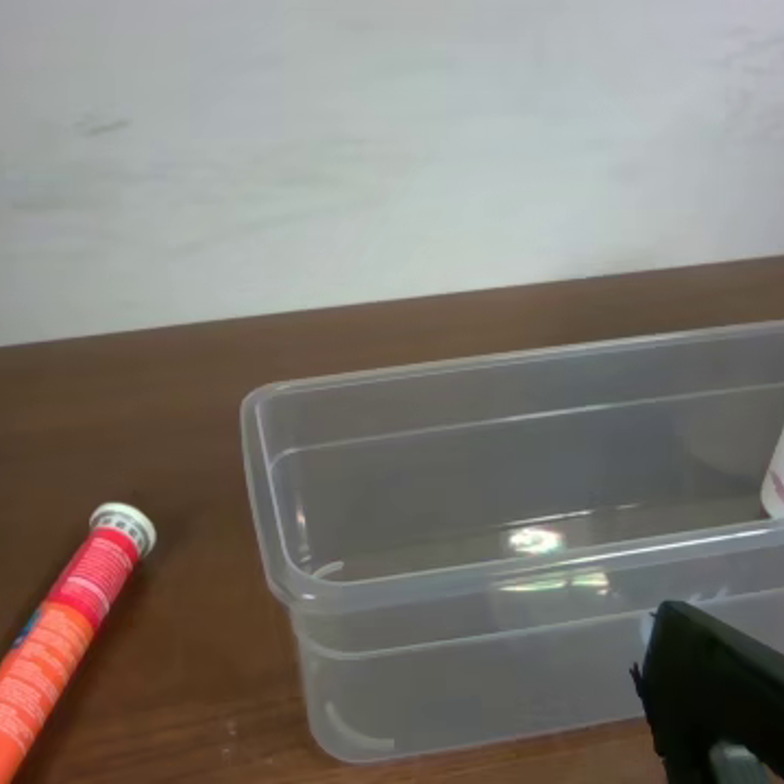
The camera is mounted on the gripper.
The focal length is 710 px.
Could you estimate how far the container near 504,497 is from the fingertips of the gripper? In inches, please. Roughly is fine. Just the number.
11
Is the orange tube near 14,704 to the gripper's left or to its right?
left
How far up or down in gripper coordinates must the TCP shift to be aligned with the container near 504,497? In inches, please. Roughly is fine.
down by 5
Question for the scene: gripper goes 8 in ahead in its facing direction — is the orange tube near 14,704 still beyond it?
no
